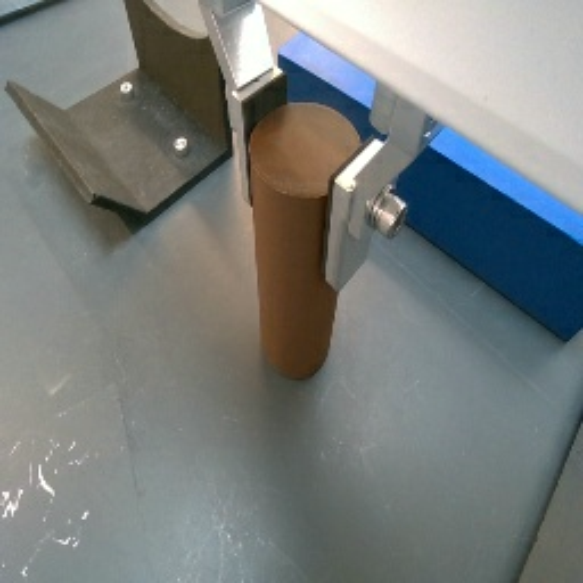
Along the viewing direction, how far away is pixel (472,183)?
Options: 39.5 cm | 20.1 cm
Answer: 20.1 cm
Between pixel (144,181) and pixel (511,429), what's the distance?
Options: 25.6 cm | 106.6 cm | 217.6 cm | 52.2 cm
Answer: 25.6 cm
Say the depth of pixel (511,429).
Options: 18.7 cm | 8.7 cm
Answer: 18.7 cm
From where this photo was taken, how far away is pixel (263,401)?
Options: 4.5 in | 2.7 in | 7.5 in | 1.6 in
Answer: 7.5 in
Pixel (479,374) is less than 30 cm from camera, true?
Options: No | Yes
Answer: Yes
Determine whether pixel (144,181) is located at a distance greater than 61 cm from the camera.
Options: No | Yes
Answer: No
